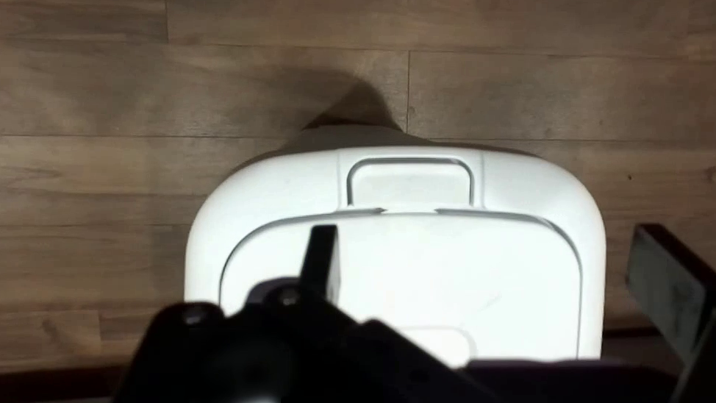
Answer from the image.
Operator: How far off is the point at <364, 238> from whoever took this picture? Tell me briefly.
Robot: Depth: 35.5 cm.
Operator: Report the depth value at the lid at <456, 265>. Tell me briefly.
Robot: The camera is 36.4 cm from the lid at <456, 265>.
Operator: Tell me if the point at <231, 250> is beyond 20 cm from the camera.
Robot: yes
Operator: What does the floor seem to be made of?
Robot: Wood or wood-look planks
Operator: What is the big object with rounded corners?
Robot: It looks like a bin or container with a closed lid, seen from above.
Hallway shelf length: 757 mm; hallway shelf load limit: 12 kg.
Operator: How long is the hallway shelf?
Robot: 757 mm
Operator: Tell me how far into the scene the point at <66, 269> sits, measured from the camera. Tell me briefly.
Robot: Depth: 93.9 cm.
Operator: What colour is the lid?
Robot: The lid is white.
